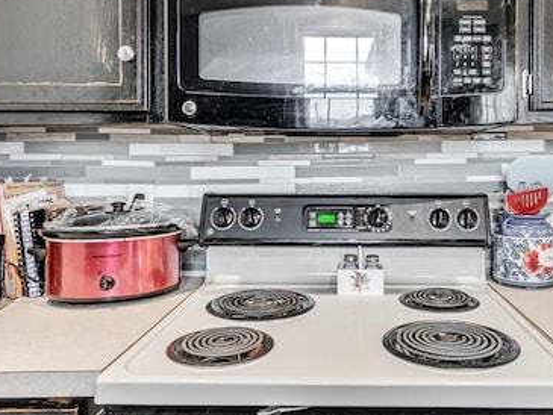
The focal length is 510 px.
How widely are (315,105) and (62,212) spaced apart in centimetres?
78

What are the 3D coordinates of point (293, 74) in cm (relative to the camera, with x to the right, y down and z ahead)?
(4, -30, 113)

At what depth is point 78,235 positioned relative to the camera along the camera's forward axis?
1.28m

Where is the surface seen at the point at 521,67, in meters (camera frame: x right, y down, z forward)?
(0.57, -0.32, 1.11)

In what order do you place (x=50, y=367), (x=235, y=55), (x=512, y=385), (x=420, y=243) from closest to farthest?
(x=512, y=385)
(x=50, y=367)
(x=235, y=55)
(x=420, y=243)

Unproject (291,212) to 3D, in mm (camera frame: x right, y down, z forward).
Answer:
(47, 13, 1438)

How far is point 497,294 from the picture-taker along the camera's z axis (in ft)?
4.25

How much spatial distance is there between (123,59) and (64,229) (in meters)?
0.42

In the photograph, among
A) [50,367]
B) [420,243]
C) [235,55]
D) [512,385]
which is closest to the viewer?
[512,385]

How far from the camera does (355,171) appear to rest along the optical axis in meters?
1.51

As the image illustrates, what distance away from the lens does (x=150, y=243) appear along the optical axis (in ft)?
4.32

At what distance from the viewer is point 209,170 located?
157 cm

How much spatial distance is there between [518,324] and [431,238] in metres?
0.36

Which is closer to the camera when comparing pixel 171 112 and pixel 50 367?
pixel 50 367

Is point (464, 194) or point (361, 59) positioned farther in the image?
point (464, 194)

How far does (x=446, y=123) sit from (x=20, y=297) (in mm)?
1135

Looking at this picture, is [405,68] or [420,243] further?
[420,243]

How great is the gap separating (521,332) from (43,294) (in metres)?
1.16

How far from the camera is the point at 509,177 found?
1.42m

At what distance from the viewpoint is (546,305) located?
3.88 ft

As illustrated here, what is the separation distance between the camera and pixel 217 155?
1566mm

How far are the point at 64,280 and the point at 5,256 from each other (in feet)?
0.71

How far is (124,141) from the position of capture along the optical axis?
1.59 metres
